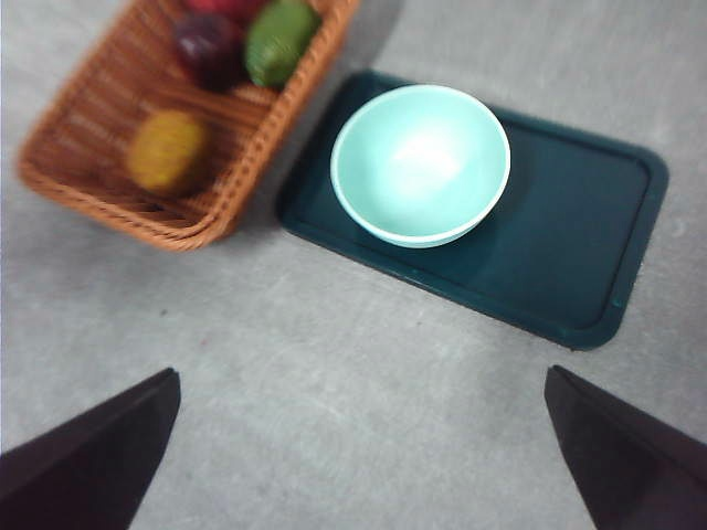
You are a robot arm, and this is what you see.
What is the vertical displacement of the wicker basket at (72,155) from the gripper axis in the gripper's frame, in mm?
About 7 millimetres up.
What is the vertical displacement of the teal bowl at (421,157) from the gripper axis in the gripper's frame, in mm?
About 10 millimetres up.
Sideways, where's the teal bowl compared to the fingertips, in mm?
45 millimetres to the right, roughly.
Operator check: the dark tray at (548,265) left or right of TCP?
Right, no doubt.
